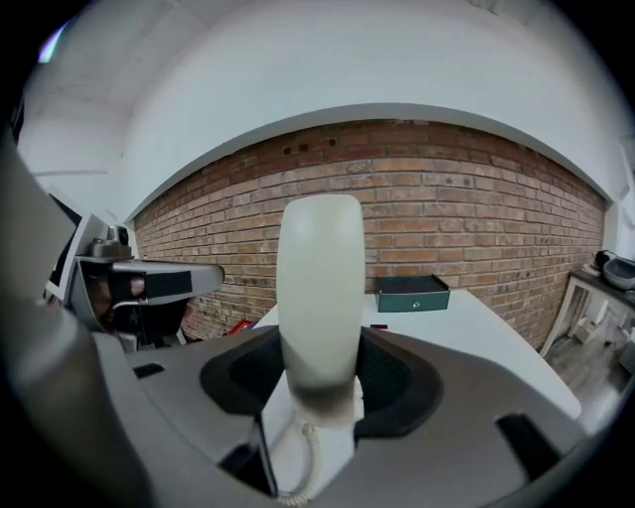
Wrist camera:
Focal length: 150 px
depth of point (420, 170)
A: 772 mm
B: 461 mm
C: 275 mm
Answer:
B: 461 mm
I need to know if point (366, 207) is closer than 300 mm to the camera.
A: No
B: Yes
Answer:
A: No
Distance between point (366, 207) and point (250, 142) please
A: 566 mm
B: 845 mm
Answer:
A: 566 mm
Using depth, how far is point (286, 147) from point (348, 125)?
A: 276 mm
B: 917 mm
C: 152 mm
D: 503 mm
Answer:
A: 276 mm
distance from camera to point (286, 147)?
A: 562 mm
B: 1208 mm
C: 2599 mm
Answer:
A: 562 mm
